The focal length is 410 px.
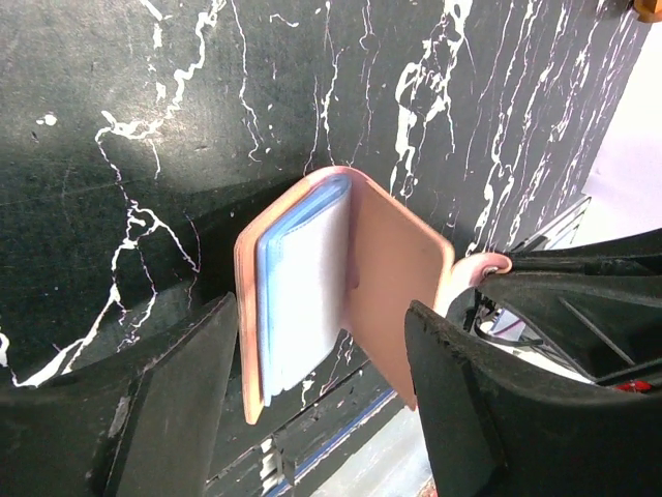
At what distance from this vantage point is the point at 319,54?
0.160m

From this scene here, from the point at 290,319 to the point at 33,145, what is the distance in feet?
0.384

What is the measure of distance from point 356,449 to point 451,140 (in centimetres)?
29.5

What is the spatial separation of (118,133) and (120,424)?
88 mm

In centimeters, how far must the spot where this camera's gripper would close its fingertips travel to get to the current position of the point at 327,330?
7.5

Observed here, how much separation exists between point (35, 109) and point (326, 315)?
0.492 ft

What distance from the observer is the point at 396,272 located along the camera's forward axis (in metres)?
0.179

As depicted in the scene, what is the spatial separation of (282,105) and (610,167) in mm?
689

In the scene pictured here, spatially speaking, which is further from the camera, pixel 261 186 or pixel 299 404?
pixel 299 404

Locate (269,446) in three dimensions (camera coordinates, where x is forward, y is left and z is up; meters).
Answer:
(0.274, 0.037, -0.132)

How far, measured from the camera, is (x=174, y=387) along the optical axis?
87mm

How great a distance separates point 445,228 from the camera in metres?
0.320

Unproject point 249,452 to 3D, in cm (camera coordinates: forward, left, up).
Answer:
(25.7, 4.7, -12.8)

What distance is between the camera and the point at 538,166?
0.423 metres

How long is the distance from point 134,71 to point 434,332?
111mm

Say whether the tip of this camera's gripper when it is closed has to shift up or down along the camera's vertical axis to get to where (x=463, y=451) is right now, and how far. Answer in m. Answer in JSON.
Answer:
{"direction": "down", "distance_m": 0.022}

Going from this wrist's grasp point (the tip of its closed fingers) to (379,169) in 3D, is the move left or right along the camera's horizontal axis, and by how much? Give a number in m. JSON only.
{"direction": "right", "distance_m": 0.032}

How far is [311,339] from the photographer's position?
211 millimetres

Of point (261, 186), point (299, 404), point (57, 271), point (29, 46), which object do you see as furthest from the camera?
point (299, 404)

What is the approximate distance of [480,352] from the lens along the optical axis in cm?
9.0

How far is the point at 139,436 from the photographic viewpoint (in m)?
0.071

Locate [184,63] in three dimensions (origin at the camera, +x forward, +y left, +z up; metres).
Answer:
(0.125, 0.043, 0.058)

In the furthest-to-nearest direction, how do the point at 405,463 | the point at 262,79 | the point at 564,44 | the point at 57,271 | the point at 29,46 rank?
the point at 405,463 → the point at 564,44 → the point at 262,79 → the point at 57,271 → the point at 29,46

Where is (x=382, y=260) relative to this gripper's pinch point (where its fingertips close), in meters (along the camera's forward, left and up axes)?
(0.036, -0.029, 0.015)

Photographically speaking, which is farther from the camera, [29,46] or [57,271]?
[57,271]

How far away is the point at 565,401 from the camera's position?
0.158 ft

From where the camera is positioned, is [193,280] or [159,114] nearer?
[159,114]
